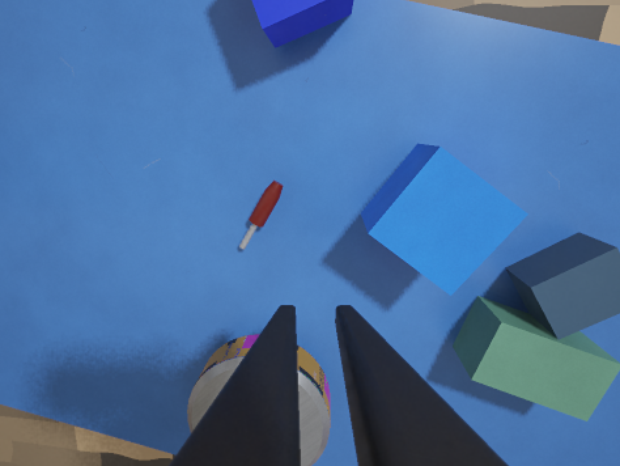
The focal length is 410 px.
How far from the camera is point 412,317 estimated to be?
0.253 meters

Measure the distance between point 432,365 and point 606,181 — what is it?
0.457ft

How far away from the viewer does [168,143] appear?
0.772ft

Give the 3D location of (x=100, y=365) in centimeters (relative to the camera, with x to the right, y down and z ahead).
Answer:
(-14.5, 9.1, 27.3)

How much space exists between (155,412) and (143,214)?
0.463 ft

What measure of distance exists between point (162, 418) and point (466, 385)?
0.202m

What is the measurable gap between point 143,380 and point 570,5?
1.073ft

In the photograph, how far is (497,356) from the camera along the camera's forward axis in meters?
0.218

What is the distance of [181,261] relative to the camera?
0.252m

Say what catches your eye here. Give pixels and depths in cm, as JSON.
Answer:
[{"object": "block", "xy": [440, 216], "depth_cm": 18.9}, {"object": "plug", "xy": [263, 210], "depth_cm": 23.2}]

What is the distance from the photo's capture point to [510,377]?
221mm

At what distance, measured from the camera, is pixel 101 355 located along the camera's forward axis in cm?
27.1

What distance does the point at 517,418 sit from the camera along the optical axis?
10.46 inches

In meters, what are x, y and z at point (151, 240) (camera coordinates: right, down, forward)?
(-0.099, 0.004, 0.250)

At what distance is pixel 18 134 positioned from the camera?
0.780 ft
